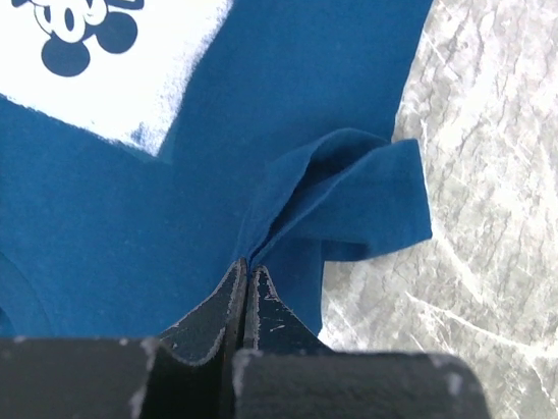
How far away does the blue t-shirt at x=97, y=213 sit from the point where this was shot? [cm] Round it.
About 23 cm.
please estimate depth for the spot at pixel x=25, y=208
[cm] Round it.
Around 23 cm.
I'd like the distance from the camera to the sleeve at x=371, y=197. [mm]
234 mm, roughly.
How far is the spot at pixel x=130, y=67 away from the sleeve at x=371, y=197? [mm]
About 164 mm apart.
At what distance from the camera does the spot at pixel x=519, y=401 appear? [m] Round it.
0.25 m from the camera.
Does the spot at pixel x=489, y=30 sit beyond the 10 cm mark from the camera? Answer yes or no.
Yes
